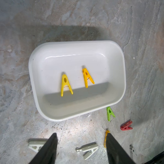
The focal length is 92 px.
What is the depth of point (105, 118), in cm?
33.4
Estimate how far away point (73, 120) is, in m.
0.292
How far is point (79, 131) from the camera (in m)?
0.301
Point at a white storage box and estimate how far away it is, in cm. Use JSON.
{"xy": [78, 46], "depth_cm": 23.2}
